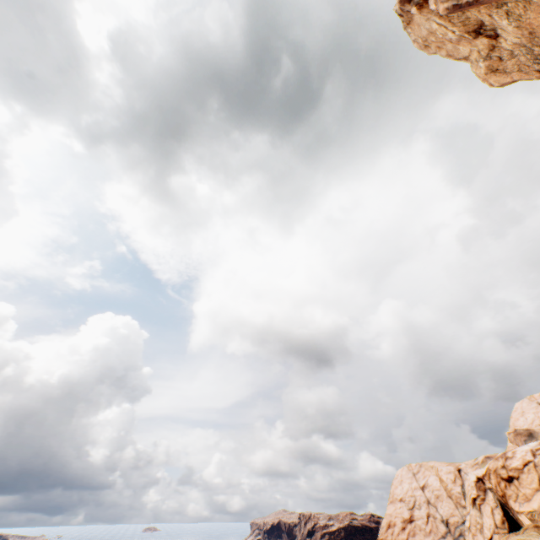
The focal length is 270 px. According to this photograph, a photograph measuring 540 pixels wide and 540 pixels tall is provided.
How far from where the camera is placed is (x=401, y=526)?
72.9 m

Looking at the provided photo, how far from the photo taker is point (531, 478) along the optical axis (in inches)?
1832

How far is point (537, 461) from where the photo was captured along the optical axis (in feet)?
153

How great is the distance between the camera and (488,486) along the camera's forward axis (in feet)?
183

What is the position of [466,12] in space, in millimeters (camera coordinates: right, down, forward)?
(10149, -13336, 13969)

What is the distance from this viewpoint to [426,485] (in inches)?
2977

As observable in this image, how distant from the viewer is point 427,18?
52.0 feet

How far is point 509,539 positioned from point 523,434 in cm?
3947

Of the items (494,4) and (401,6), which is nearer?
(494,4)

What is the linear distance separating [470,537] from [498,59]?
7967 centimetres

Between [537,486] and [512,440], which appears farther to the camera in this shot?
[512,440]

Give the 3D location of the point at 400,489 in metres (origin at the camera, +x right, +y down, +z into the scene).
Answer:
(38.47, 64.87, 79.69)

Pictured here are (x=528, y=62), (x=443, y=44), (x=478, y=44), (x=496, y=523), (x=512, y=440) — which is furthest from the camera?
(x=512, y=440)

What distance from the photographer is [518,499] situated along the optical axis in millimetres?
46781

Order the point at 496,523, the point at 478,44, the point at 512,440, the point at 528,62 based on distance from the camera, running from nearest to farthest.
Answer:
1. the point at 528,62
2. the point at 478,44
3. the point at 496,523
4. the point at 512,440

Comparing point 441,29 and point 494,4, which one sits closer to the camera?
point 494,4

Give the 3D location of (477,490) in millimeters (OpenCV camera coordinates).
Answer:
(42747, 45533, 55719)

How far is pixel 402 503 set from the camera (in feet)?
252

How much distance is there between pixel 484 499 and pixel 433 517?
24.1 meters

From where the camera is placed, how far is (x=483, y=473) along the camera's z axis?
5872 cm

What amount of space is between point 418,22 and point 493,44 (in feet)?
17.8

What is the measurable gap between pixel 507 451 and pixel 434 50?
68286mm

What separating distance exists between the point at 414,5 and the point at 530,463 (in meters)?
69.5
